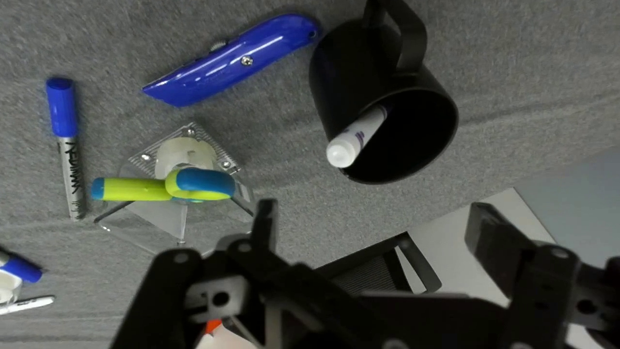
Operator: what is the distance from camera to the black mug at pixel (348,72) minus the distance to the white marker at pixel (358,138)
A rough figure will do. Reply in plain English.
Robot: It's 4 centimetres farther away.
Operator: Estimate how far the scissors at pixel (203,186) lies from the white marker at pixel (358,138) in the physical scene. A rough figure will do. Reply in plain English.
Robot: That's roughly 9 centimetres.
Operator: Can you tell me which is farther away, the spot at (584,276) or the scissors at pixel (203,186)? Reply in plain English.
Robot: Farther: the scissors at pixel (203,186)
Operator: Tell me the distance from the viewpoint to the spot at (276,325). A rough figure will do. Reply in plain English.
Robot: Estimated at 10 centimetres.
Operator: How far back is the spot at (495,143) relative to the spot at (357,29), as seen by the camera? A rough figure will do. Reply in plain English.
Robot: Estimated 17 centimetres.
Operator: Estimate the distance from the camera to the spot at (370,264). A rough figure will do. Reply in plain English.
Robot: 108 centimetres.
